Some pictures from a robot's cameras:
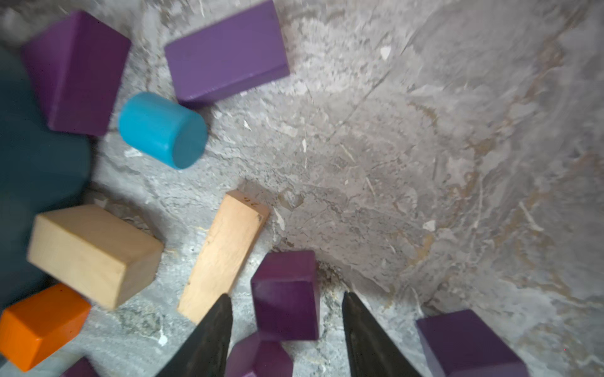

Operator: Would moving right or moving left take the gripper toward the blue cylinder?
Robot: left
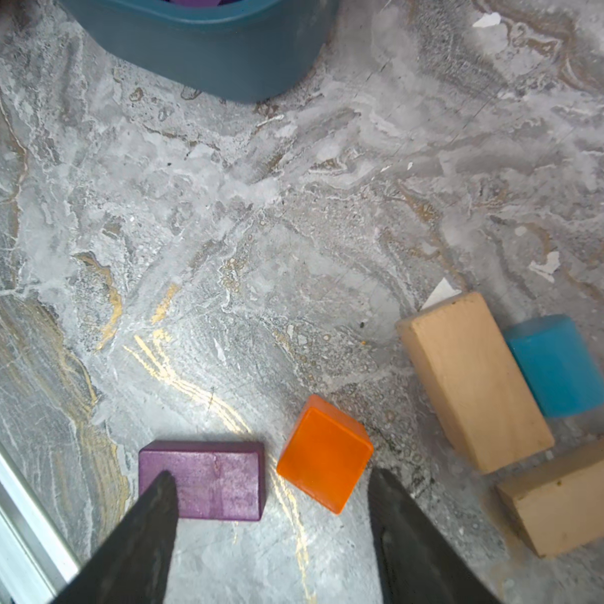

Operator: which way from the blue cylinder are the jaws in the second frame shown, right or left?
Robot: left
